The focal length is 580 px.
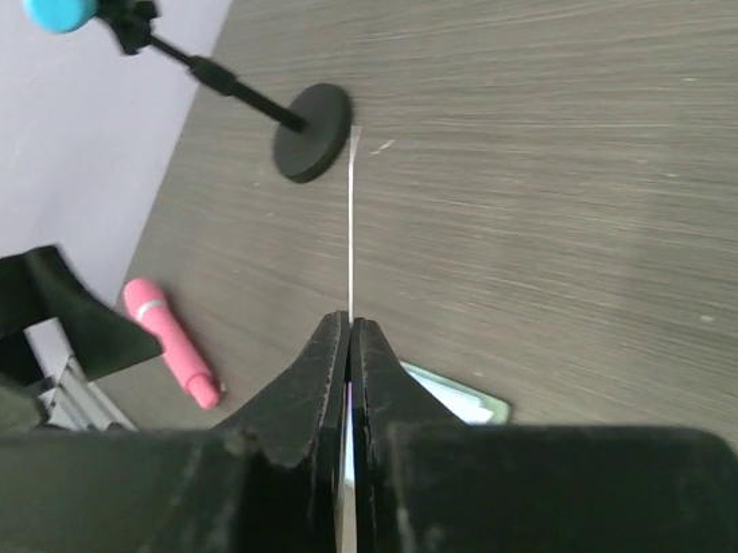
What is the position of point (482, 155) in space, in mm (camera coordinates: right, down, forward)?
(89, -95, 455)

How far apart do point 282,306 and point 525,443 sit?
0.547 m

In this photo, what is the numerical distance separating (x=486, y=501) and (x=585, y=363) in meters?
0.355

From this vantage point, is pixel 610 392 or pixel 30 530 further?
pixel 610 392

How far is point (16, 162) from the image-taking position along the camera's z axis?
29.57 inches

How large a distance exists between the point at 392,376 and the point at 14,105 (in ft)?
2.693

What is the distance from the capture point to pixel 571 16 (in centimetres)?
43.4

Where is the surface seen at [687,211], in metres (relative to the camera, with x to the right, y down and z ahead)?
(0.188, -0.038, 0.343)

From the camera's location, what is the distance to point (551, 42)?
1.447ft

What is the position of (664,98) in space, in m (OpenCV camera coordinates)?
(0.189, -0.114, 0.370)

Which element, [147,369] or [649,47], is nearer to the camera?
[649,47]

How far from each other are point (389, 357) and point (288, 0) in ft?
2.380

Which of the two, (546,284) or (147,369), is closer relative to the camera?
(546,284)

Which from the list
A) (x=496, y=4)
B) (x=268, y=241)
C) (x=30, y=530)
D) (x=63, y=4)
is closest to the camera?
(x=30, y=530)

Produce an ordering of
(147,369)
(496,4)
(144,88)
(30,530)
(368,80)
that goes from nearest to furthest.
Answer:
1. (30,530)
2. (496,4)
3. (368,80)
4. (147,369)
5. (144,88)

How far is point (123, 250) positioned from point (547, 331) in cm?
69.5

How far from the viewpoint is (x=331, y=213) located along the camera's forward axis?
1.832 feet

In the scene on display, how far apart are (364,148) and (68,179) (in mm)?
481

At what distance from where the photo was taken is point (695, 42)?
366 millimetres

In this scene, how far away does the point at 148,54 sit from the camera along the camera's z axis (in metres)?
0.829

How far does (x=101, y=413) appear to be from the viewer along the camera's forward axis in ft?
2.429

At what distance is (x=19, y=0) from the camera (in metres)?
0.709

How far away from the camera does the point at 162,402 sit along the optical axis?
0.674 m
